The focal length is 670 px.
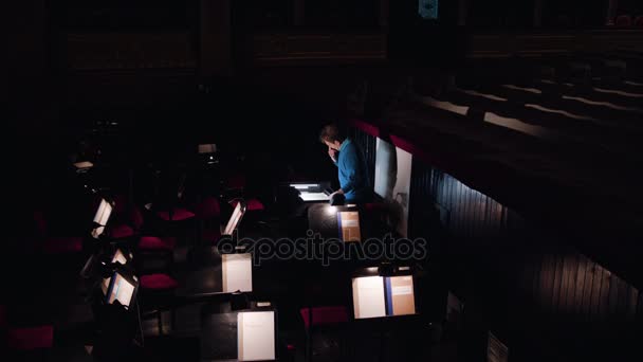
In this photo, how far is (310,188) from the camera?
34.3 ft

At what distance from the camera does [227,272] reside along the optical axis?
7145 millimetres

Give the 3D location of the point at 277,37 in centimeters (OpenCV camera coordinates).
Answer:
(-96, -312, 1469)

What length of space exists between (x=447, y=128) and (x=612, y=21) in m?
10.2

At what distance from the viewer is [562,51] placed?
599 inches

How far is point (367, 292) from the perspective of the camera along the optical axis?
645cm

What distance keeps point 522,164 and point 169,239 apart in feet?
20.2

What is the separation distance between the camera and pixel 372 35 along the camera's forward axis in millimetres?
15258

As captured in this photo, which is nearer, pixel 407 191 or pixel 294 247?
pixel 294 247

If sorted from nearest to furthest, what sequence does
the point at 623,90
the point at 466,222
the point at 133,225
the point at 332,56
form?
the point at 466,222 < the point at 623,90 < the point at 133,225 < the point at 332,56

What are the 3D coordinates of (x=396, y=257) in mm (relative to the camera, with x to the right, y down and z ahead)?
(884, 910, 7996)

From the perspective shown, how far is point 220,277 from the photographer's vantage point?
8047mm

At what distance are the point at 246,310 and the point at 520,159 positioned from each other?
3016 mm

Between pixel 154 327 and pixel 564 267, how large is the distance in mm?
5281

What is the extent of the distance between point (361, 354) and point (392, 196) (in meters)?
3.73

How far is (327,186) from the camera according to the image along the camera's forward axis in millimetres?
10633

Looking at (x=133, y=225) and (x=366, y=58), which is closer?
(x=133, y=225)

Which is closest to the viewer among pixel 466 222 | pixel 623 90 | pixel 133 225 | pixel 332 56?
pixel 466 222

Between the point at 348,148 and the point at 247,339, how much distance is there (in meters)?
4.51

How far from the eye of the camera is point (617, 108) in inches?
296

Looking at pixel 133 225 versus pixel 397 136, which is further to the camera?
pixel 133 225

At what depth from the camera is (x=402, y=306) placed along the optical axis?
654 centimetres

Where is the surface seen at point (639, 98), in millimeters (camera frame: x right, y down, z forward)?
(3838, -990, 8141)
